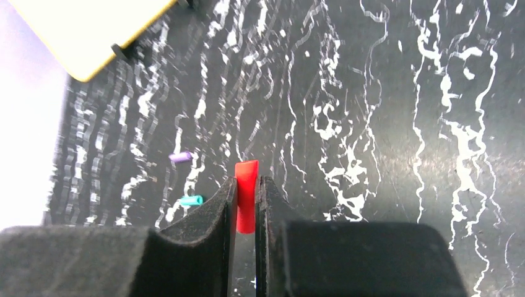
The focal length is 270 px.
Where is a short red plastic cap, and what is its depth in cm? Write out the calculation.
Position in the image: (246, 168)
Opposite edges: (243, 233), (246, 161)
Size in pixels = √((246 − 243)² + (233 − 161)²) = 72 px
Actual size ≈ 4.0 cm
Distance = focal length × actual size ÷ size in pixels = 270 × 4.0 ÷ 72 = 15.0 cm
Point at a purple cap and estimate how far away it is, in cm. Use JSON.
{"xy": [181, 157], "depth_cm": 38.8}
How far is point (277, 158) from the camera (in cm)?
32.6
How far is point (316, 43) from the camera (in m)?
0.32
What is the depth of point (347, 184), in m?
0.29
